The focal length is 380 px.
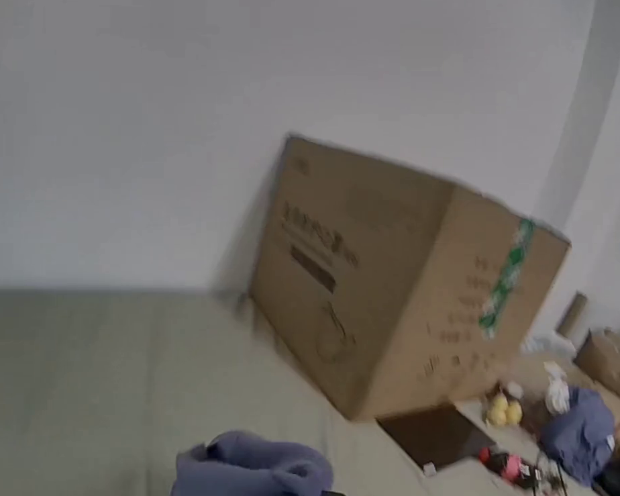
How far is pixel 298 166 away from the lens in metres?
0.997

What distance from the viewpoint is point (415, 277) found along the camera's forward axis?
61.3cm

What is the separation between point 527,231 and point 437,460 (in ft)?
1.646

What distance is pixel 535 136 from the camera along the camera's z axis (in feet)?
5.189

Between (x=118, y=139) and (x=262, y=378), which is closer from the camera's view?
(x=262, y=378)

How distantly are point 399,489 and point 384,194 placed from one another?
0.530 m

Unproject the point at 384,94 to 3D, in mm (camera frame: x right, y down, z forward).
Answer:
(227, -494, 1147)

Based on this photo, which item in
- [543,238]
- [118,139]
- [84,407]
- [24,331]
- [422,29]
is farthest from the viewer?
[422,29]

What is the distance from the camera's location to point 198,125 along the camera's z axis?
0.929 meters

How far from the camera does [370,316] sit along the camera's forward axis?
68.9cm

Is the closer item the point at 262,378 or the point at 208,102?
the point at 262,378

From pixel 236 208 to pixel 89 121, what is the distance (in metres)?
0.461

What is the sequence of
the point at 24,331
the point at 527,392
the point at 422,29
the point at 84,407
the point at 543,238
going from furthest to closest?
the point at 422,29, the point at 527,392, the point at 543,238, the point at 24,331, the point at 84,407

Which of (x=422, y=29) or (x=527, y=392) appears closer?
(x=527, y=392)

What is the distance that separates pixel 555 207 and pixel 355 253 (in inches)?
62.57

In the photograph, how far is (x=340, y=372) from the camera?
0.737m

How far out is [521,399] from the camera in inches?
35.19

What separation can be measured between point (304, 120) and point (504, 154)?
0.971 m

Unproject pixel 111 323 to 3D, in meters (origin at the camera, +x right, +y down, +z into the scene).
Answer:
(-0.455, 0.155, 0.781)

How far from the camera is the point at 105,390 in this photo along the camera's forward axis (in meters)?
0.571

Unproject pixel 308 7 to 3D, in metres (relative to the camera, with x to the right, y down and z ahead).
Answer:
(-0.007, -0.669, 0.935)

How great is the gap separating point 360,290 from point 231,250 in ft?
1.661

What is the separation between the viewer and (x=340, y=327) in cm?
75.9
